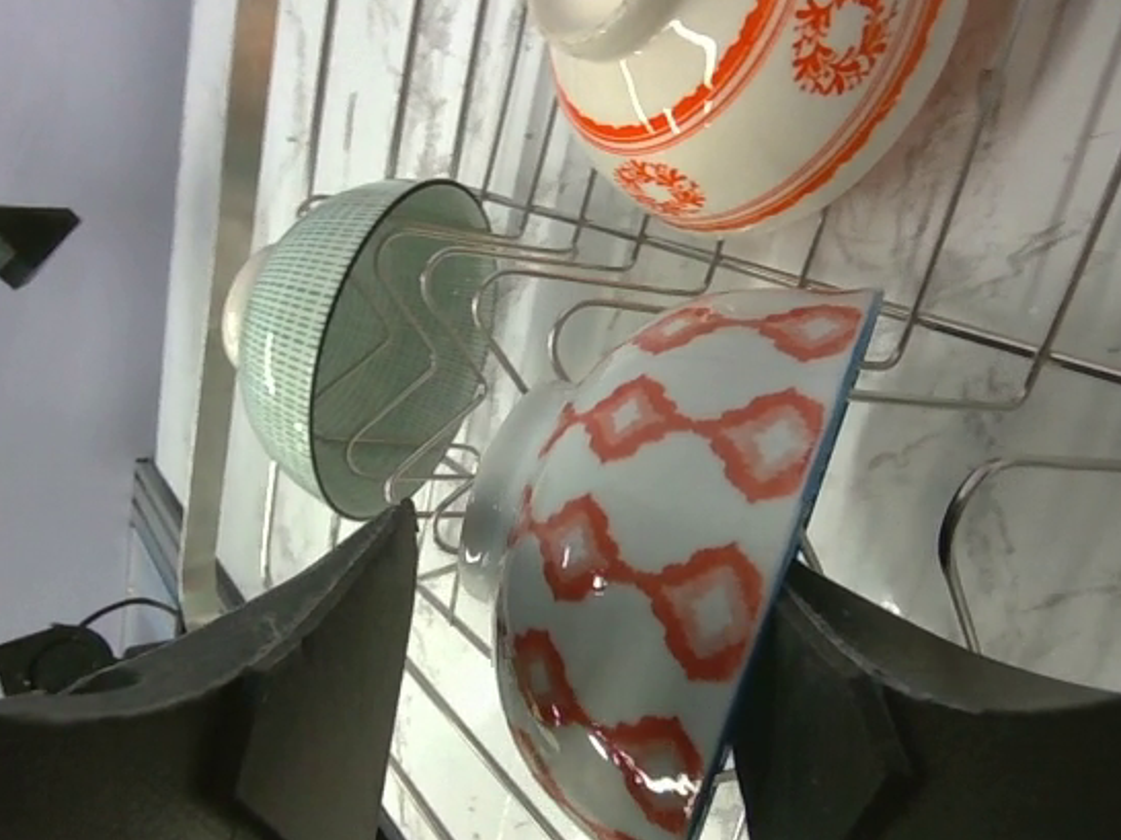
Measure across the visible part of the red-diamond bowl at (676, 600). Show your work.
Real size ≈ 8.2 cm
Opposite edges: (542, 786), (713, 296)
Size in the image = √((713 - 542)² + (786 - 296)²) = 519 px
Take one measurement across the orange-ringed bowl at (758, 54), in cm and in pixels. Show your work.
Real size ≈ 9.0 cm
Opposite edges: (553, 77), (937, 77)
Size in the image = 937 - 553 = 384 px
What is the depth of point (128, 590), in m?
0.88
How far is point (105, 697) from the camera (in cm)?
6.7
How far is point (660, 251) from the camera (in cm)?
27.7
